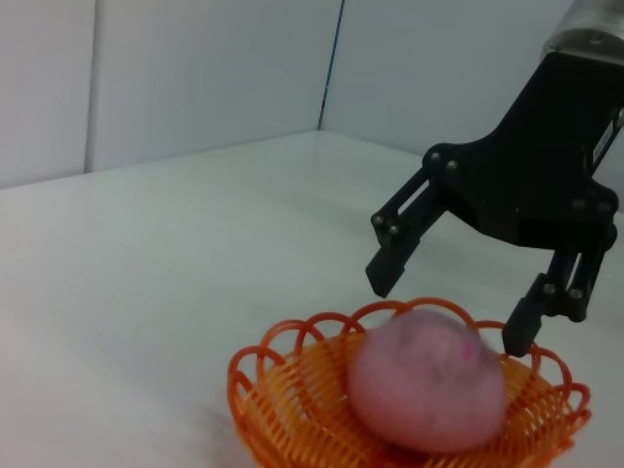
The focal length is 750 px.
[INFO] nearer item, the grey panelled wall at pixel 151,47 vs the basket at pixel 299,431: the basket
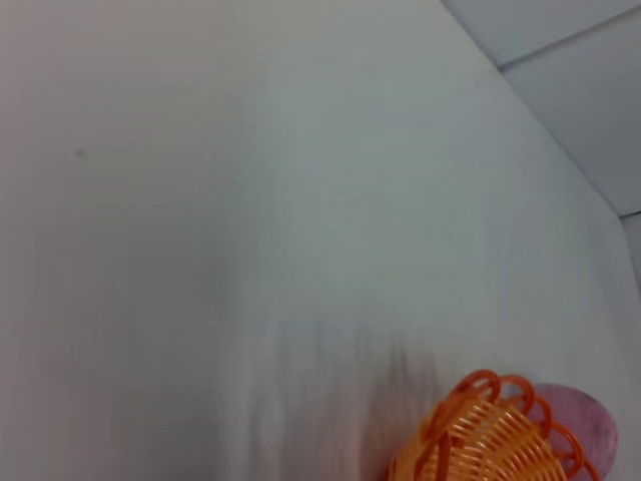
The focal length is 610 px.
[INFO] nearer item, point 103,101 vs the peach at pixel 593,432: point 103,101
